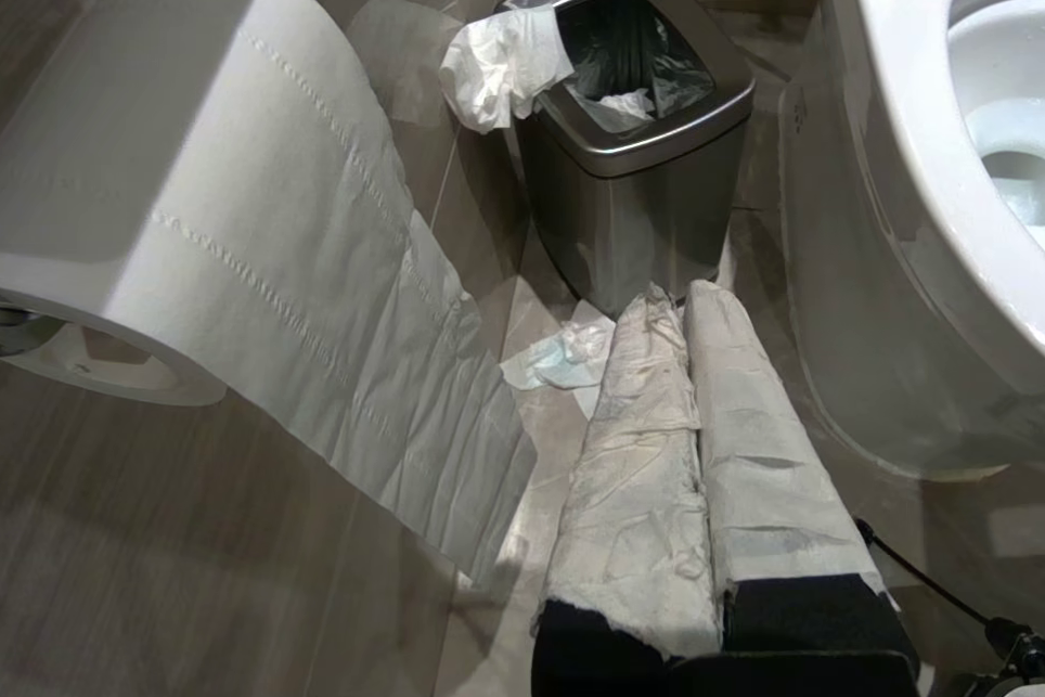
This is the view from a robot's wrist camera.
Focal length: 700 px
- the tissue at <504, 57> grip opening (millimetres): 105
